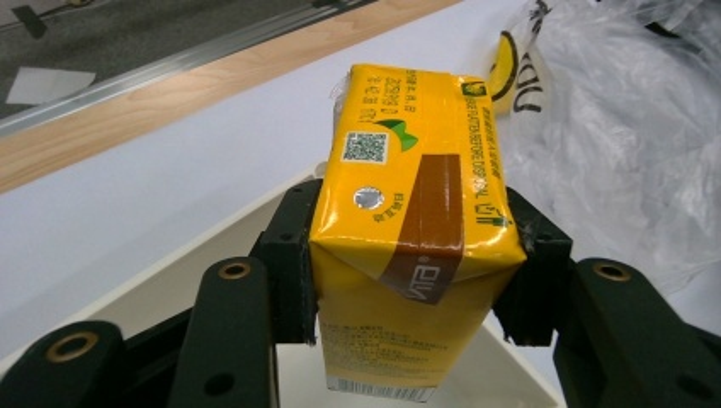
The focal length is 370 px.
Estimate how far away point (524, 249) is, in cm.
7.6
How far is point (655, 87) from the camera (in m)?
0.387
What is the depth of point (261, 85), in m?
0.331
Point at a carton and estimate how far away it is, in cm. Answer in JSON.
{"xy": [408, 247], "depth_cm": 7.3}
